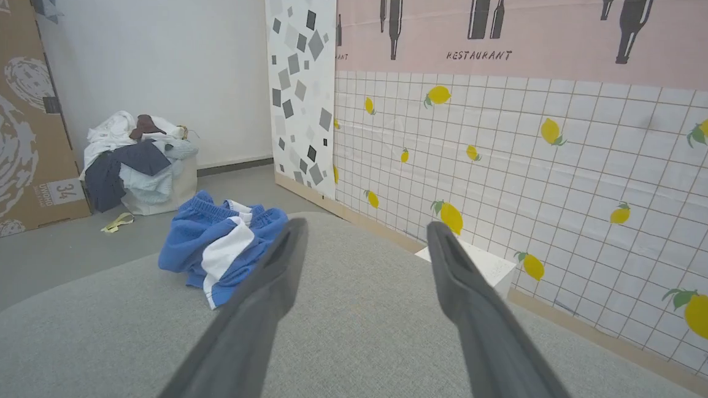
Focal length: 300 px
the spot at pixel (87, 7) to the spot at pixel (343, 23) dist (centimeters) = 124.7
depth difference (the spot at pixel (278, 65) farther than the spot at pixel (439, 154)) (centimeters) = 52.8
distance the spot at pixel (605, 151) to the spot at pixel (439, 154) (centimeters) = 40.5
